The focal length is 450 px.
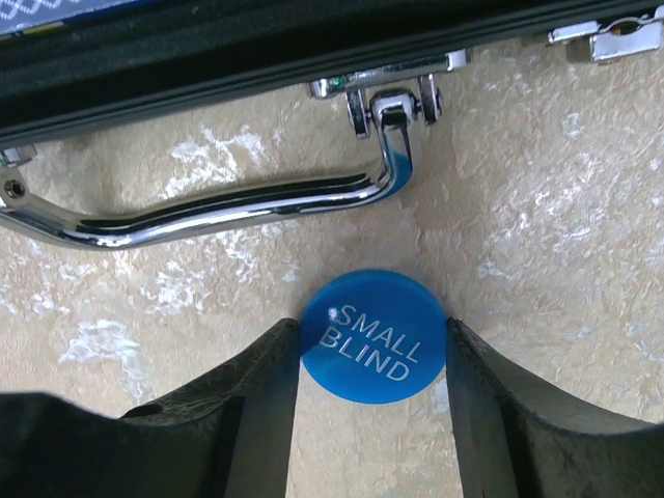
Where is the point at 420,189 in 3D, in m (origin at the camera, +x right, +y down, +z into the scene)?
(0.026, -0.018, 0.131)

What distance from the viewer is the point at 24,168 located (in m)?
0.148

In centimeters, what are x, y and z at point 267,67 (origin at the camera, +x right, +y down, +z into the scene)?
(-1.2, -3.4, 8.7)

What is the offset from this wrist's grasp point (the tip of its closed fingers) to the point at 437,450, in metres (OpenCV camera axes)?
(0.026, 0.050, 0.022)

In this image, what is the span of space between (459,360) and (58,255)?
13.4 cm

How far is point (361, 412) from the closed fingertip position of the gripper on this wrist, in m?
0.039

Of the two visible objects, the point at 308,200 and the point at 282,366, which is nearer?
the point at 282,366

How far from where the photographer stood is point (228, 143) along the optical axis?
0.135m

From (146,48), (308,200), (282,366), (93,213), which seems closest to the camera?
(146,48)

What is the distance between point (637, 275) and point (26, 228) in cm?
17.8

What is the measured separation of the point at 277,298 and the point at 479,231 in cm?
6.9

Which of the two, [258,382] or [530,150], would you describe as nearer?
[258,382]

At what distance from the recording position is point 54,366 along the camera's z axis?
0.588ft

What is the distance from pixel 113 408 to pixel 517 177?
0.561 ft

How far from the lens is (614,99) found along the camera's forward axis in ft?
0.372

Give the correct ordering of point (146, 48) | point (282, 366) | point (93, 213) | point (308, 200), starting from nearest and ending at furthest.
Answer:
point (146, 48) → point (282, 366) → point (308, 200) → point (93, 213)

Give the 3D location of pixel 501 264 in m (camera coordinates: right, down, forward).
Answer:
(0.053, 0.005, 0.136)

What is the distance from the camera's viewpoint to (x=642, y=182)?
0.120m

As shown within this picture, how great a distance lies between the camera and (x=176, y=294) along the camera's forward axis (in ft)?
0.520

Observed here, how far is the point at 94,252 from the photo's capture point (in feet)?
0.515

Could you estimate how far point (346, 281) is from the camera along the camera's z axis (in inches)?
5.57

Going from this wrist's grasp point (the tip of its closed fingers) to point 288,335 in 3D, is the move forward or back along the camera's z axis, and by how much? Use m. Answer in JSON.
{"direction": "back", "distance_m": 0.018}

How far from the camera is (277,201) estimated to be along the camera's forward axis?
130mm

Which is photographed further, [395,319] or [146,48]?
[395,319]

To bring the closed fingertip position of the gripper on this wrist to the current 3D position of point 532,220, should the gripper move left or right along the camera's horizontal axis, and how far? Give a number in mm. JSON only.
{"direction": "right", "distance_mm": 46}

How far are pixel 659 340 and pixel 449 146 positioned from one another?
0.097m

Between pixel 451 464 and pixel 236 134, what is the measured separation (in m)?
0.144
